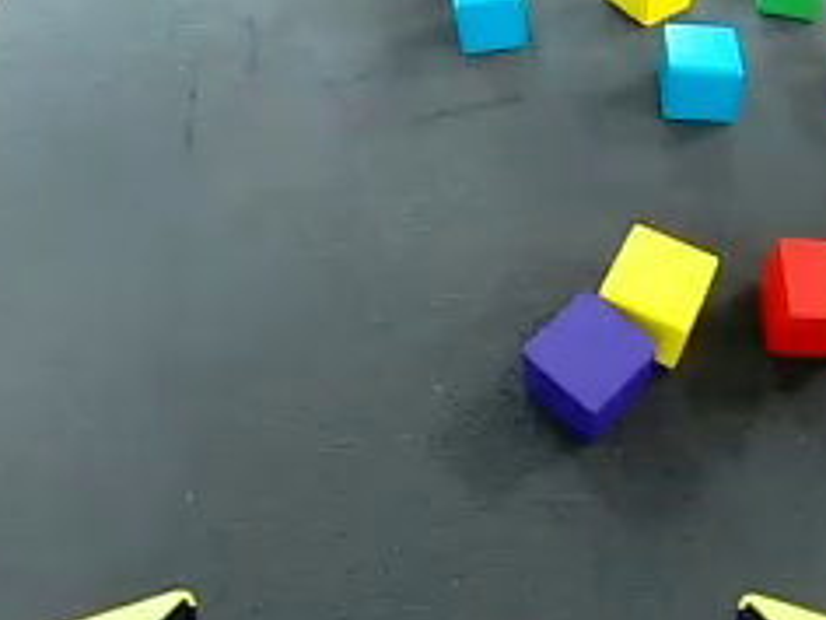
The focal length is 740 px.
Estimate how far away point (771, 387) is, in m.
0.237
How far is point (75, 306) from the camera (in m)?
0.286
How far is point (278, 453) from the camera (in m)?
0.247
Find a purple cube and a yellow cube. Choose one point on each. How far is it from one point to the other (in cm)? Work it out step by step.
Purple cube: at (589, 359), depth ≈ 21.8 cm
Yellow cube: at (659, 278), depth ≈ 22.6 cm
Gap across the image ≈ 3.5 cm
Depth gap = 22.6 - 21.8 = 0.8 cm
Total distance = sqrt(gap across the image^2 + depth gap^2) = sqrt(3.5^2 + 0.8^2) = 3.6 cm
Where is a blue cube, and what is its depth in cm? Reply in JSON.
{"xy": [705, 75], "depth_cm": 26.7}
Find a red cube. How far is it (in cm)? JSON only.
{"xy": [817, 295], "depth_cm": 21.8}
